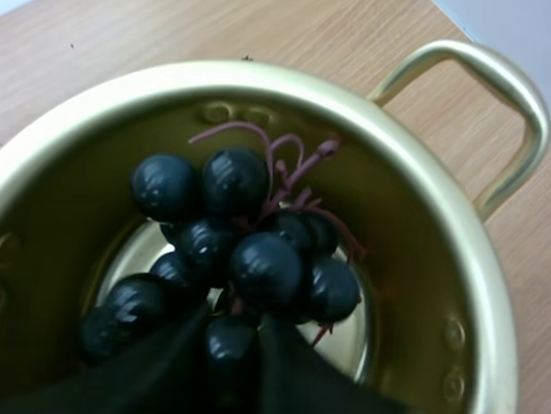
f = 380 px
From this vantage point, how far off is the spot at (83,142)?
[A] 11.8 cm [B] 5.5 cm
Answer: [A] 11.8 cm
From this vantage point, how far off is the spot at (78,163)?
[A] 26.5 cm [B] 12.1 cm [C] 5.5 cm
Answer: [B] 12.1 cm
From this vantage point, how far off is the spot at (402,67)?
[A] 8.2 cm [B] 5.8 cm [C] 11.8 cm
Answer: [C] 11.8 cm
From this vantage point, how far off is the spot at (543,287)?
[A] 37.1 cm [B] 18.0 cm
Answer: [B] 18.0 cm
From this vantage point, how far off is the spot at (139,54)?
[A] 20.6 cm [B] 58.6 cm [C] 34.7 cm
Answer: [A] 20.6 cm
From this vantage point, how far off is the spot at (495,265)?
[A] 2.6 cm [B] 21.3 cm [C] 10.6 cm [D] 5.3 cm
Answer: [C] 10.6 cm
